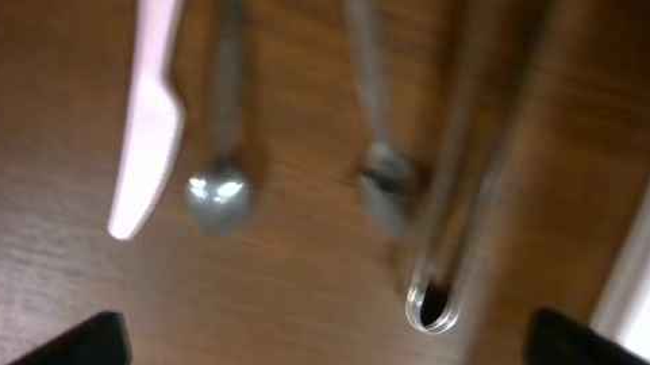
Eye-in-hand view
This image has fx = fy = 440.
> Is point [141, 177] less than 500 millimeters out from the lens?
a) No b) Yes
b
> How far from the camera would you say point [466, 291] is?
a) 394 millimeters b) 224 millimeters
b
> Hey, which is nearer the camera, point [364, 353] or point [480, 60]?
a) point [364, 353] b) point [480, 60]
b
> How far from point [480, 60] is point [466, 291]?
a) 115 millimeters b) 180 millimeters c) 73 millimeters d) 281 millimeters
a
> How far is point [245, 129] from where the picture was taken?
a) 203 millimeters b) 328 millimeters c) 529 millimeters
a
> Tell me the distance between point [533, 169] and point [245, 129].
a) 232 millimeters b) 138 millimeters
b
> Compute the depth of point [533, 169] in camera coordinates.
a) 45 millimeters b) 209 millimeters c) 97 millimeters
b
